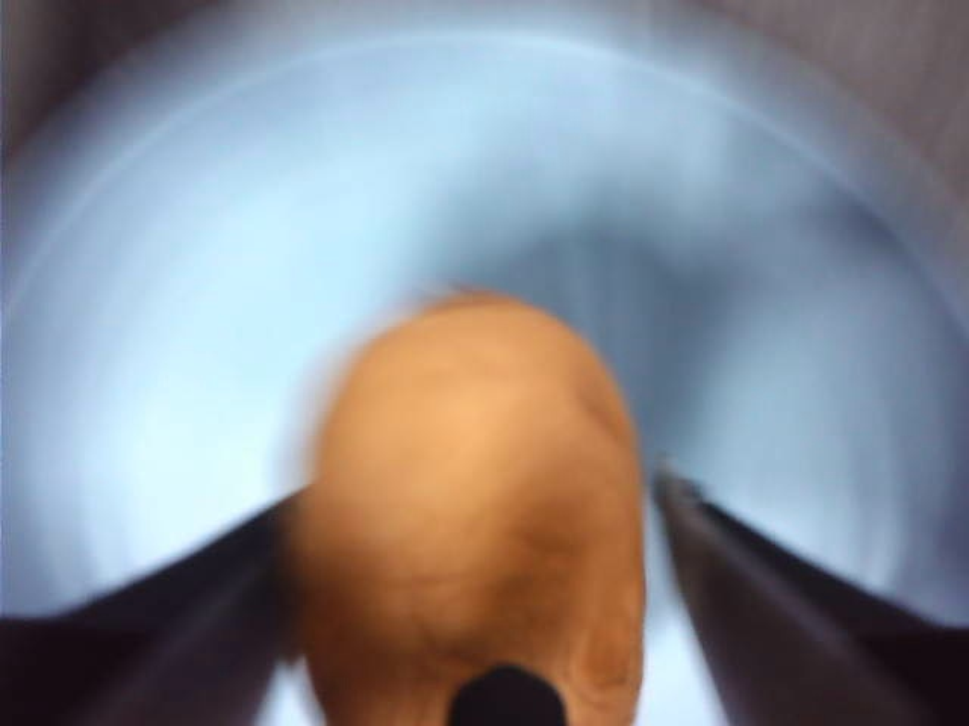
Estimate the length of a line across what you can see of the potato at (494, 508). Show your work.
Physical size: about 5.1 cm
Opposite edges: (292, 508), (642, 508)
Size in the image = 642 - 292 = 350 px
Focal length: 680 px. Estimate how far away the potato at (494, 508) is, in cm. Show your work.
Depth = focal length * physical size / size in the image = 680 * 5.1 / 350 = 9.9 cm
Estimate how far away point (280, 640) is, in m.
0.10
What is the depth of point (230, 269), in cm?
13.5
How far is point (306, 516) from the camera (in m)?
0.10
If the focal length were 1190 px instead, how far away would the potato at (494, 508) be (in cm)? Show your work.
Depth = focal length * physical size / size in the image = 1190 * 5.1 / 350 = 17.3 cm
